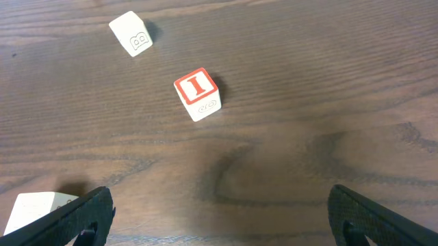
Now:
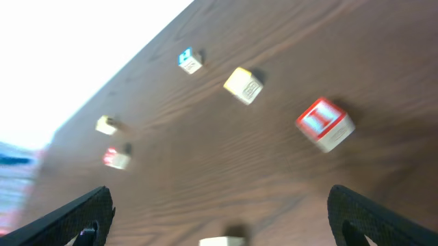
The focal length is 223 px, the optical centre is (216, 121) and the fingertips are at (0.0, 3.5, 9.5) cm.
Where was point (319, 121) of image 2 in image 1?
[194, 88]
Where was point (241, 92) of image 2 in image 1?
[128, 39]
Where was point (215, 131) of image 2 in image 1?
[83, 74]
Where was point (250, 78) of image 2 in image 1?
[140, 28]
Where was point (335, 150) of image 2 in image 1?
[202, 121]
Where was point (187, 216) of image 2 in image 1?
[9, 167]
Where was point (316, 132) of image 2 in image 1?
[189, 98]
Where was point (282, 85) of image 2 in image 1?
[173, 48]
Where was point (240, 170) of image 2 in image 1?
[100, 123]
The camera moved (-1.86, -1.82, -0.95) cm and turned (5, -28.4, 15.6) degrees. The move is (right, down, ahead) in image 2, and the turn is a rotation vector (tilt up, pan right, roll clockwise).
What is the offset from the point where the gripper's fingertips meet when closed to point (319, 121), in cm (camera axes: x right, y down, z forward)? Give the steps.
In image 1: (194, 88)
Lens distortion: small
Without the rotation = (194, 88) rotated by (-5, 28.4, -15.6) degrees = (302, 98)
Parallax in y = 98 − 121 = -23 px
Pixels from centre = 98 − 121 = -23 px
Depth = (focal length × move down − pixels from centre × move ahead) ÷ parallax = (223 × (-1.82) − (-23) × (-0.95)) ÷ (-23) = (-405.86 − 21.85) ÷ (-23) = -427.71 ÷ (-23) = 18.6 cm
Right of the camera = (x − centre x) × depth ÷ focal length = (319 − 216) × 18.6 ÷ 223 = 8.6 cm
Down from the camera = (y − centre y) × depth ÷ focal length = (121 − 121) × 18.6 ÷ 223 = 0.0 cm
From the fingertips = (right, down, depth) − fingertips = (8.6, 0.0, 18.6) − (0.0, 3.5, 9.5) = (8.6, -3.5, 9.1) cm
Is that point where the fingertips would close? no
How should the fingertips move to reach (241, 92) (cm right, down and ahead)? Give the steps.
In image 1: (128, 39)
Lens distortion: small
Without the rotation = (128, 39) rotated by (-5, 28.4, -15.6) degrees = (228, 76)
Parallax in y = 76 − 92 = -16 px
Pixels from centre = 76 − 121 = -45 px
Depth = (focal length × move down − pixels from centre × move ahead) ÷ parallax = (223 × (-1.82) − (-45) × (-0.95)) ÷ (-16) = (-405.86 − 42.75) ÷ (-16) = -448.61 ÷ (-16) = 28.0 cm
Right of the camera = (x − centre x) × depth ÷ focal length = (241 − 216) × 28.0 ÷ 223 = 3.1 cm
Down from the camera = (y − centre y) × depth ÷ focal length = (92 − 121) × 28.0 ÷ 223 = -3.6 cm
From the fingertips = (right, down, depth) − fingertips = (3.1, -3.6, 28.0) − (0.0, 3.5, 9.5) = (3.1, -7.1, 18.5) cm
Is that point where the fingertips would close? no
